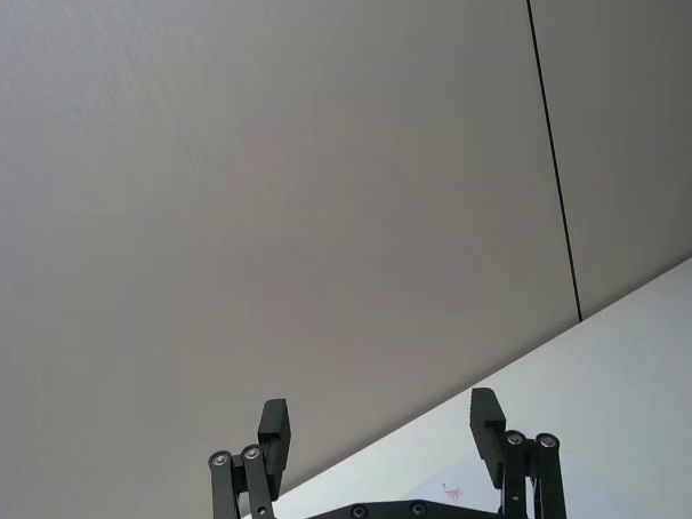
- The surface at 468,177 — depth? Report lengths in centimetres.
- 44.2 cm
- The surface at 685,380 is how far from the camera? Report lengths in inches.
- 15.5 in
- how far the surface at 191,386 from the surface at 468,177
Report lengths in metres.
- 0.316 m
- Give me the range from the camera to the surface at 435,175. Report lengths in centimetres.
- 42.7 cm
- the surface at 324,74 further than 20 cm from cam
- Yes
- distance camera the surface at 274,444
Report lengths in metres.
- 0.164 m
